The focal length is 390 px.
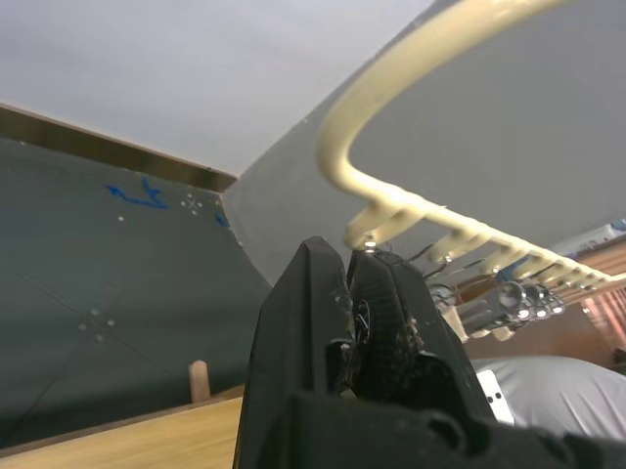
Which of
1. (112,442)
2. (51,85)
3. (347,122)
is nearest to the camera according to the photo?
(347,122)

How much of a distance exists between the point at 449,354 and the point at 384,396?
0.01 metres

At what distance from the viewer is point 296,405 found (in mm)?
49

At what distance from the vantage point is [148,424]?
1.181 feet

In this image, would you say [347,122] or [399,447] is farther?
[347,122]

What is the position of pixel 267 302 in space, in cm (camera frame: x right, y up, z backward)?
(-0.9, -1.4, -7.7)

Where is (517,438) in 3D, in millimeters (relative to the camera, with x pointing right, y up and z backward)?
(29, -29, -53)

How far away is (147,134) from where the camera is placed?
0.90 metres

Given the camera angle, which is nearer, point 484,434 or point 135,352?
point 484,434

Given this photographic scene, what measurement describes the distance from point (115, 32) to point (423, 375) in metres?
0.84

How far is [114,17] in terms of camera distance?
67.7cm

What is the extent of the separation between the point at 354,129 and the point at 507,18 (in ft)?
0.11

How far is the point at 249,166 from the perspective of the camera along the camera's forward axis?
3.766 ft

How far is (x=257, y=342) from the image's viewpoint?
0.07m

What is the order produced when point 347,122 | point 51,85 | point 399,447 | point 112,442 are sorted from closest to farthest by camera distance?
point 399,447 → point 347,122 → point 112,442 → point 51,85

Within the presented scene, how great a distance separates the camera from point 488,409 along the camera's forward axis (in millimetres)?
62

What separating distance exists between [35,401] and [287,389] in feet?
2.73

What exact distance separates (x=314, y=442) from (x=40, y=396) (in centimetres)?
85.0

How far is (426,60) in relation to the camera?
0.229 feet

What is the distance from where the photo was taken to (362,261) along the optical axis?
0.289ft

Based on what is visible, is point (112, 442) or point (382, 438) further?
point (112, 442)

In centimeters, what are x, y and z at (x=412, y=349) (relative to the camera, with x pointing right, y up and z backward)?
(1.7, -1.9, -6.3)

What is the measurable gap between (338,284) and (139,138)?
0.96 metres
